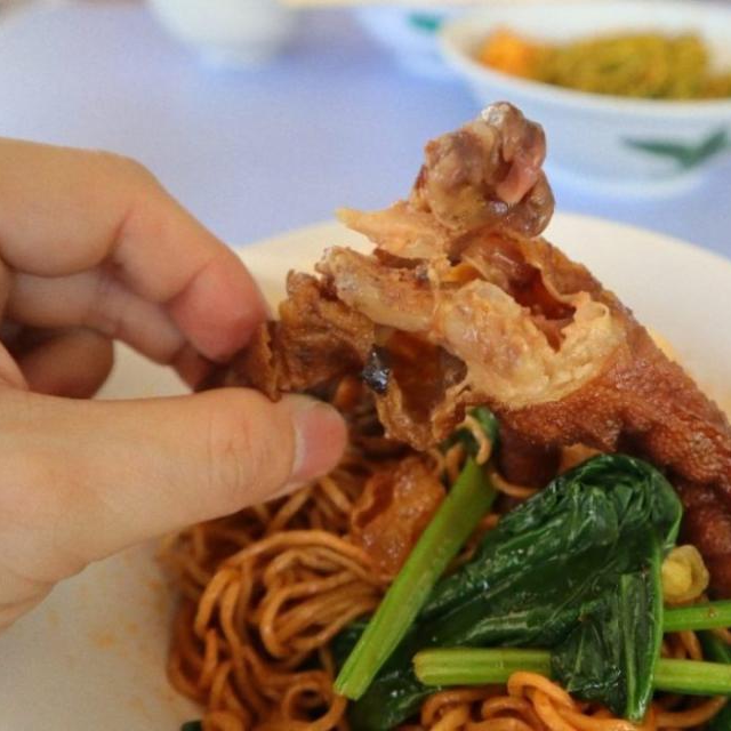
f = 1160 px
lens-to-green vegetable seen at (664, 675) distance ... 24 cm
the point at (70, 610) depth estimate ... 24 cm
distance from camera to the point at (420, 239) ... 22 cm
lens-to-point at (146, 352) distance ... 30 cm
the leafy green seen at (417, 578) z distance from camera ... 25 cm
spatial distance the leafy green seen at (417, 578) to the green vegetable seen at (664, 675) ... 6 cm
the point at (420, 239) / the point at (146, 352) distance ... 11 cm
